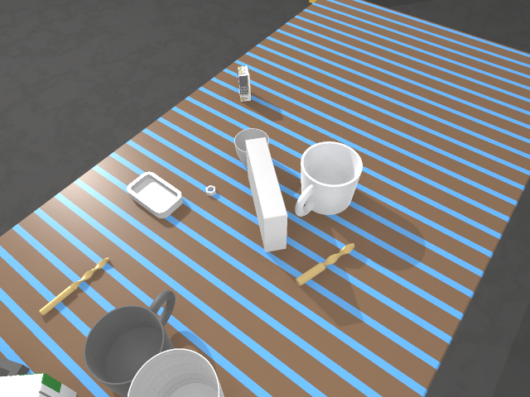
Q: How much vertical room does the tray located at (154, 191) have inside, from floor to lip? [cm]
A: 0.8
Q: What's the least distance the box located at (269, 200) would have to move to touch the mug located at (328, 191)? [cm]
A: 1.8
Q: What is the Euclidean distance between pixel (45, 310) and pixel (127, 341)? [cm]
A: 10.9
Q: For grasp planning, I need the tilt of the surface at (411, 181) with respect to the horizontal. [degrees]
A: 0
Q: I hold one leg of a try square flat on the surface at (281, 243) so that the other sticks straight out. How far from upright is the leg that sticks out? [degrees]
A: 90
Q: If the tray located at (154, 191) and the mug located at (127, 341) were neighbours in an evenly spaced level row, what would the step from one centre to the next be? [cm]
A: 22.6
